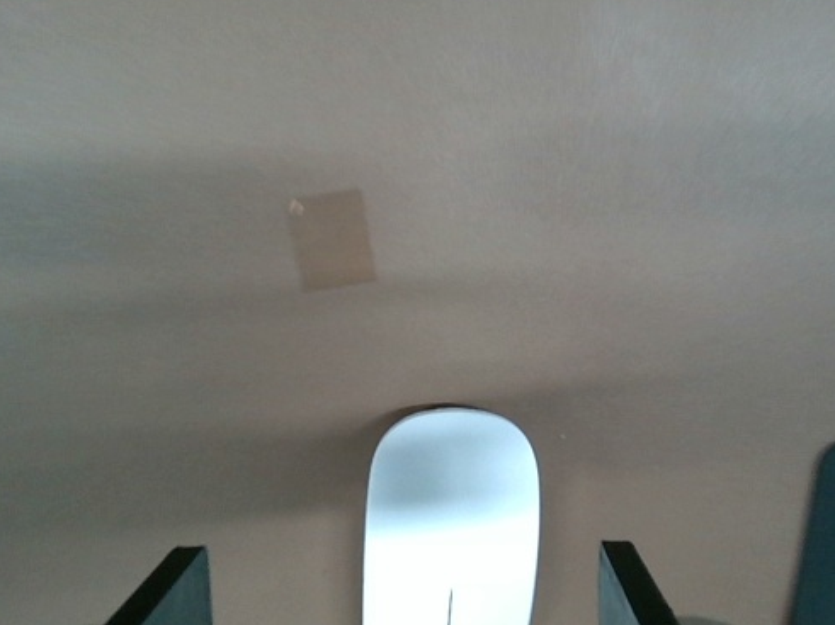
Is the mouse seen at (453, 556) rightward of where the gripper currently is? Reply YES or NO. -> YES
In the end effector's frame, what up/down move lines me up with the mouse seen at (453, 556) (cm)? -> down 2.7 centimetres
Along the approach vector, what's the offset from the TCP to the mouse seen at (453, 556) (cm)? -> about 5.6 centimetres
